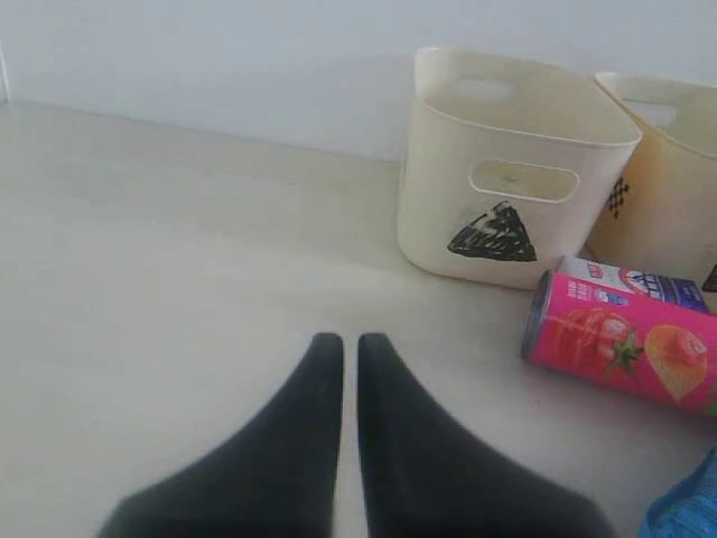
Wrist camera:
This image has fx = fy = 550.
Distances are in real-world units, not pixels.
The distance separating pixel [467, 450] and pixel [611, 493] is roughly 0.30 m.
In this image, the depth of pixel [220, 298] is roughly 0.41 m.
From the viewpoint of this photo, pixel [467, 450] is 0.07 m away.
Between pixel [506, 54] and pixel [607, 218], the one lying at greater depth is pixel [506, 54].
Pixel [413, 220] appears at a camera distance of 0.46 m.
